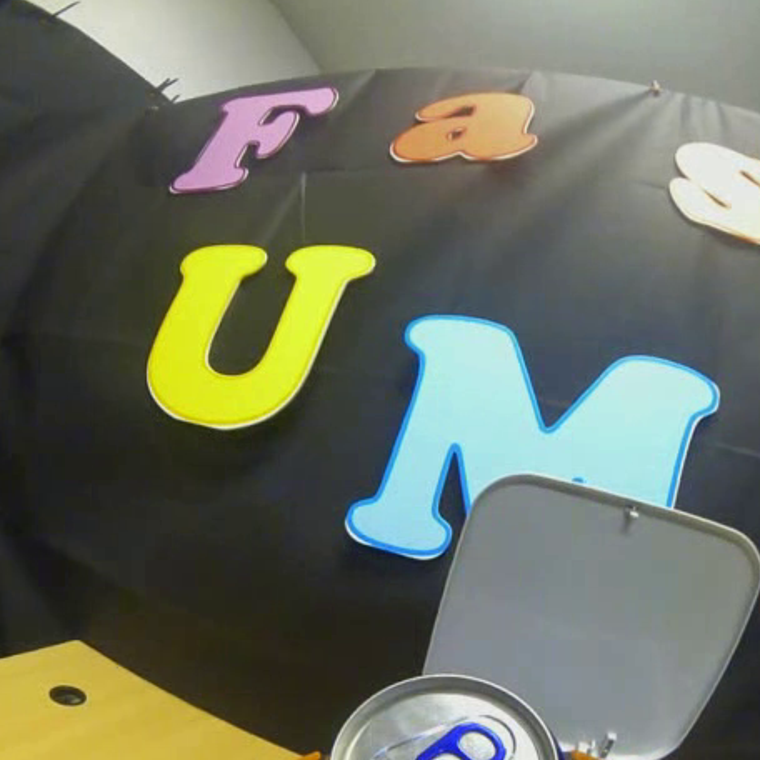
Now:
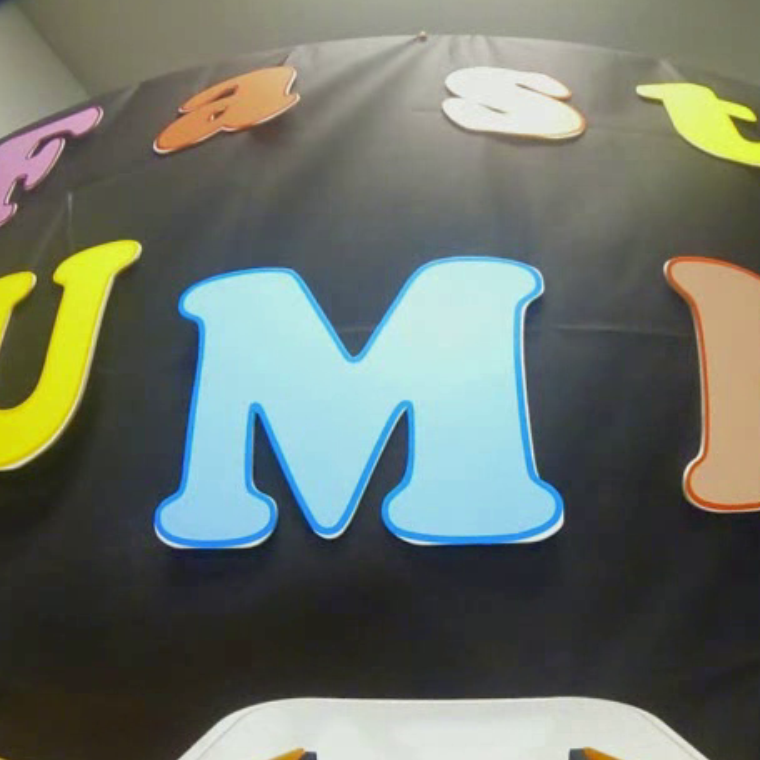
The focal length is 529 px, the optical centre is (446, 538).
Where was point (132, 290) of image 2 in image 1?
[358, 299]
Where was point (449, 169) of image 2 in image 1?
[663, 258]
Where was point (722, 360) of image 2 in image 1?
out of view
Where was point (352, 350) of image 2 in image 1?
[546, 421]
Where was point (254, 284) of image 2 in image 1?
[474, 333]
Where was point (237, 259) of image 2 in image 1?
[461, 301]
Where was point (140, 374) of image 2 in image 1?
[355, 378]
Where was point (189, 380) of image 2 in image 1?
[402, 404]
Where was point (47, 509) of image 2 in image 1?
[242, 468]
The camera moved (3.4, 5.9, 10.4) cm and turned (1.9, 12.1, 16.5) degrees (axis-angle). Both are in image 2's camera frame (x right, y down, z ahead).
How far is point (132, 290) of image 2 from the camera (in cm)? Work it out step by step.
Match in image 1: (358, 299)
Lens distortion: too large to triangulate
Depth by eye ≈ 43.5 cm
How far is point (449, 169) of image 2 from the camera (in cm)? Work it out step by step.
Match in image 1: (663, 258)
Lens distortion: too large to triangulate
Depth by eye ≈ 44.8 cm
